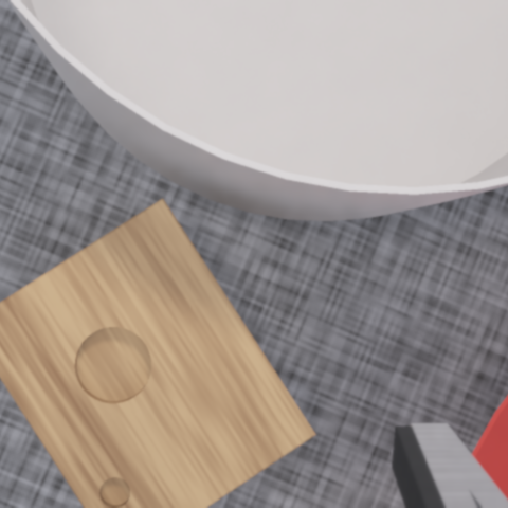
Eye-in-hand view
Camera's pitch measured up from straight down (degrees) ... 5 deg
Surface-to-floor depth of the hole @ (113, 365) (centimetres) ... 0.5 cm
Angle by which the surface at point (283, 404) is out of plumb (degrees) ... 90 deg
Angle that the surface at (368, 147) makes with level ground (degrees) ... 0 deg
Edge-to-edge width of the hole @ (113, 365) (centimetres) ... 2.3 cm
